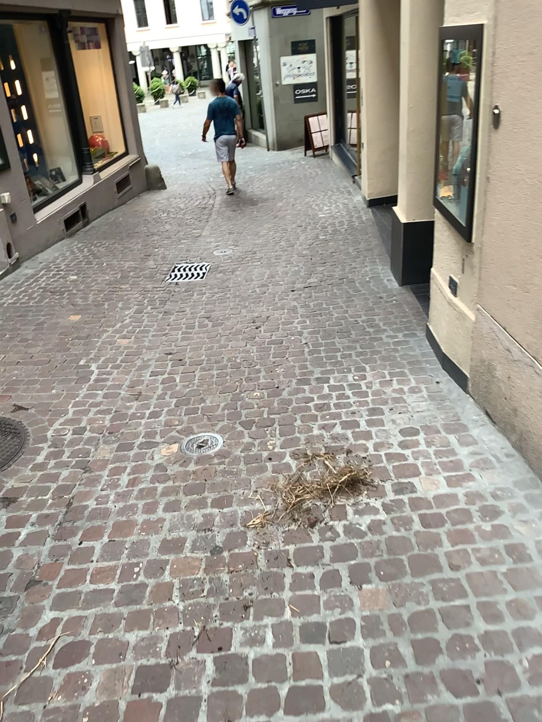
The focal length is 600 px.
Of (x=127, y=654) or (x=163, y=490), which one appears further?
(x=163, y=490)

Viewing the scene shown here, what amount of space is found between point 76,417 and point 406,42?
324cm

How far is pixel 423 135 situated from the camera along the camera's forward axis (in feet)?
13.7

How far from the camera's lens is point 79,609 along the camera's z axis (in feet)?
6.59

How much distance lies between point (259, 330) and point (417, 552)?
2.35 meters

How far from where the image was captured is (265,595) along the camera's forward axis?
6.47ft

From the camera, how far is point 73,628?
1.94 metres

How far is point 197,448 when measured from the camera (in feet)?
9.37

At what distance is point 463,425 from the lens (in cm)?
277

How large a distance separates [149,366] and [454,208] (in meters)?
2.01

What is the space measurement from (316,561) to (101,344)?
8.50 ft

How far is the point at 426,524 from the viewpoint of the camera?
7.16ft

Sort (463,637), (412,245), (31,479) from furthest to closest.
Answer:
(412,245) → (31,479) → (463,637)

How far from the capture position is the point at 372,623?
182 cm

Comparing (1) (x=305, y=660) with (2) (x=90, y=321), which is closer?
(1) (x=305, y=660)

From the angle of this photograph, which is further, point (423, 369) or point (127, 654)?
point (423, 369)

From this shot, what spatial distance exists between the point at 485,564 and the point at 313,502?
26.9 inches

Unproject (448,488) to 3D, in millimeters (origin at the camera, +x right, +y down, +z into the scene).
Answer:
(702, 529, 2359)

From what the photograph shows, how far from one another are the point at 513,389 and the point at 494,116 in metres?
1.09

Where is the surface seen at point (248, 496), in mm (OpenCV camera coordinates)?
(-87, 588, 2467)

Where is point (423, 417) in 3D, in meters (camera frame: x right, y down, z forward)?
(0.74, 0.31, 2.90)

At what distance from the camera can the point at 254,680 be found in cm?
169

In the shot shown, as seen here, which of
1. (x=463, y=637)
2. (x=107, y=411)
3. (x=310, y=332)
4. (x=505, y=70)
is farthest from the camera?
(x=310, y=332)
